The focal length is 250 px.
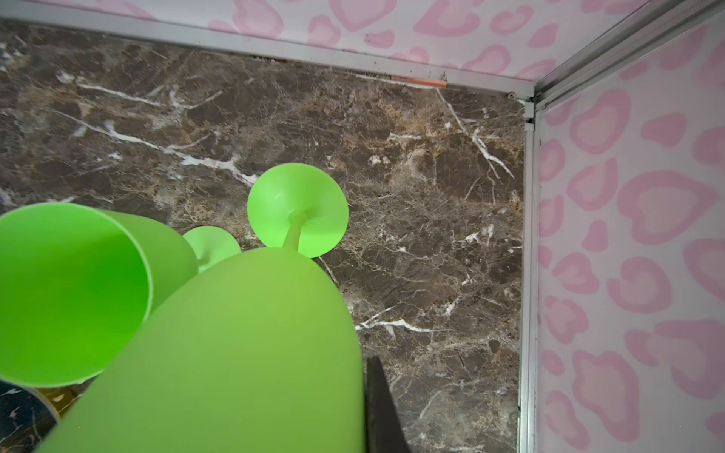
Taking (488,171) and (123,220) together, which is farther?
(488,171)

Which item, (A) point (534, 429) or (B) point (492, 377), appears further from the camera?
(A) point (534, 429)

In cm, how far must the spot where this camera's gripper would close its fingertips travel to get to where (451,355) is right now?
27.8

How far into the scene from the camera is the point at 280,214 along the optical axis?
18.5 cm

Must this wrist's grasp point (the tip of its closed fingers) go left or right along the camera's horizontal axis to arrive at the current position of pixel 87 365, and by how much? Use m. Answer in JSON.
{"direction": "left", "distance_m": 0.140}

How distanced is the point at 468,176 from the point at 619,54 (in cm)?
20.0

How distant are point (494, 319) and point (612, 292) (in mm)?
137

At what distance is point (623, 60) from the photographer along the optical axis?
29.3 centimetres

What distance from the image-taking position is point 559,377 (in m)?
0.364

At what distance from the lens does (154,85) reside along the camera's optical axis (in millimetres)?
284

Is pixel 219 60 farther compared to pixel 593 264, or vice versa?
pixel 593 264

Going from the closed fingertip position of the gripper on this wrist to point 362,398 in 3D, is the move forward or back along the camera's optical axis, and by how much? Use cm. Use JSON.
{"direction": "back", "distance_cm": 2.5}

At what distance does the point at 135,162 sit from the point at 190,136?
6.3 cm

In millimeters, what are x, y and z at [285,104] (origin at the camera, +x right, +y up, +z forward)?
(-90, 138, 304)

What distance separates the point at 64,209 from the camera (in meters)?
0.124

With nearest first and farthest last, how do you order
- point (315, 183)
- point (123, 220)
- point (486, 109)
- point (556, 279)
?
point (123, 220)
point (315, 183)
point (486, 109)
point (556, 279)

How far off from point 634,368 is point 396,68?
0.433 m

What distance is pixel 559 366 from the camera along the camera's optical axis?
0.366 meters

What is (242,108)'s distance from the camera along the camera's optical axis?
29.7cm

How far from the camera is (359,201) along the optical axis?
31.3cm

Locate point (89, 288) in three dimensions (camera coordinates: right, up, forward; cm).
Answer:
(-17.6, -3.7, 16.4)

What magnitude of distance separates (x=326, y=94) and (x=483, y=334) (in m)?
0.349

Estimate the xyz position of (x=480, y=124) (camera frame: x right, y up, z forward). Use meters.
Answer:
(0.162, 0.130, 0.342)

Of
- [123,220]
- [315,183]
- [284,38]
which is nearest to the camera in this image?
[123,220]

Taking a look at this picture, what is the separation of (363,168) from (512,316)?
0.271 m

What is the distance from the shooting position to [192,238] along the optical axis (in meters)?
0.280

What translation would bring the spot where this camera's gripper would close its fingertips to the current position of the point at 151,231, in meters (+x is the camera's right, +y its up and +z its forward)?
(-0.116, 0.049, 0.048)
